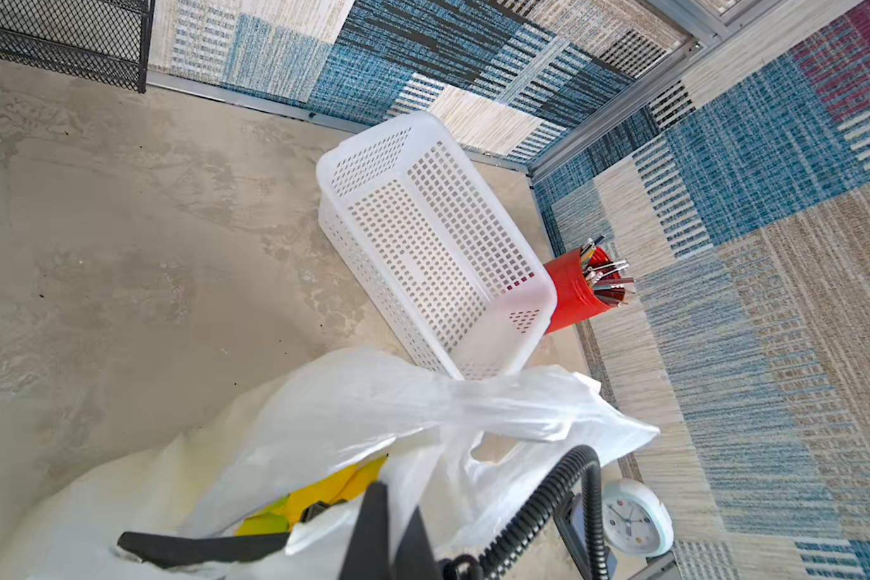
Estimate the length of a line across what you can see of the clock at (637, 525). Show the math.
Actual span ≈ 11.7 cm
Edge pixels: (637, 481), (637, 555)
Span in the image = 555 - 481 = 74 px
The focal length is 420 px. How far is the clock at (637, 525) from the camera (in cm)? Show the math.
Distance from the camera = focal length · actual span / span in the image = 420 · 11.7 / 74 = 66.4 cm
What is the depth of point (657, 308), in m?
0.787
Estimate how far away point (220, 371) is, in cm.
46.3
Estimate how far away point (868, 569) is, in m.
0.557
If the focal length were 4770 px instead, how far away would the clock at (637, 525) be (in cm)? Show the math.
Distance from the camera = focal length · actual span / span in the image = 4770 · 11.7 / 74 = 754.2 cm
